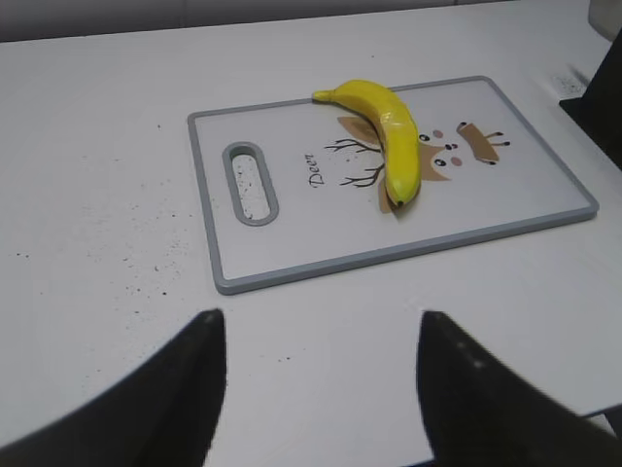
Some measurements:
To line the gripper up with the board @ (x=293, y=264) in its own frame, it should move 2 cm to the left and 11 cm down.
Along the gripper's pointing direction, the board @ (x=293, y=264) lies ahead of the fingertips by 27 cm.
